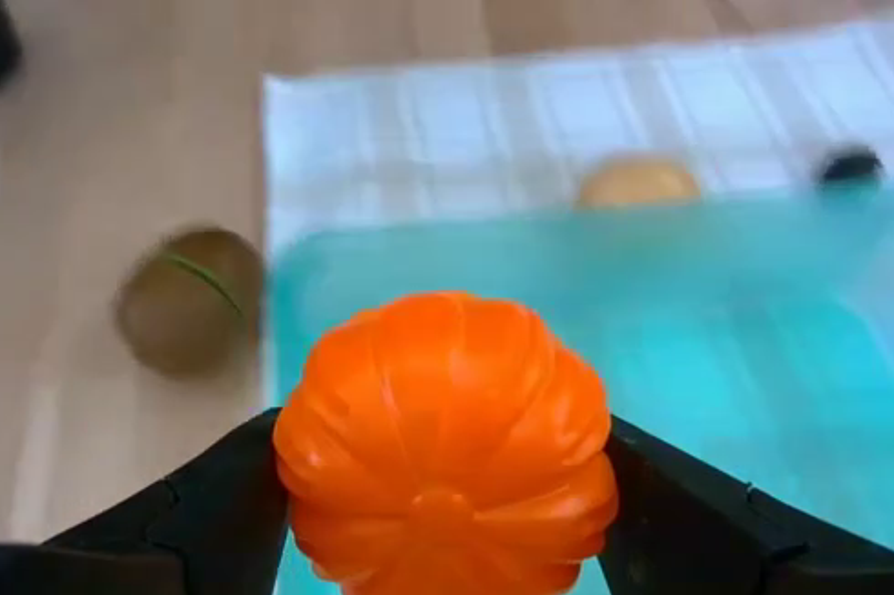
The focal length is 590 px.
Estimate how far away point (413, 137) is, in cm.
31.4
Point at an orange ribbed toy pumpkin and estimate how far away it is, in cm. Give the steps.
Pixel: (444, 462)
Edges: (281, 482), (603, 448)
Size in the image = √((603 − 281)² + (482 − 448)²) = 324 px
True size ≈ 4.6 cm
Distance = focal length × true size ÷ size in the image = 590 × 4.6 ÷ 324 = 8.4 cm
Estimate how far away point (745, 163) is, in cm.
29.9
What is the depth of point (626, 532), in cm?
8.4
